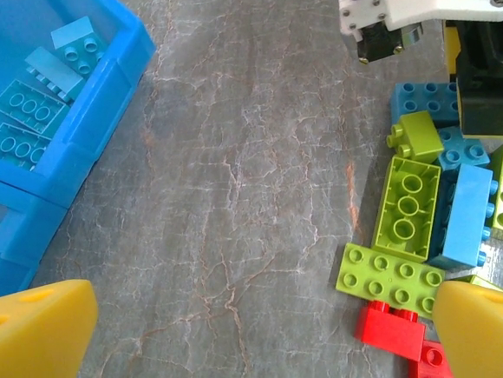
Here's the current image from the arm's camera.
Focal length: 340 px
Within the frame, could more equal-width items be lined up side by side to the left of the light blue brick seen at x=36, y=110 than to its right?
no
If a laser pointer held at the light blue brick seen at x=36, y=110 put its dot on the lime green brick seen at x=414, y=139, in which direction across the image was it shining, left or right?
right
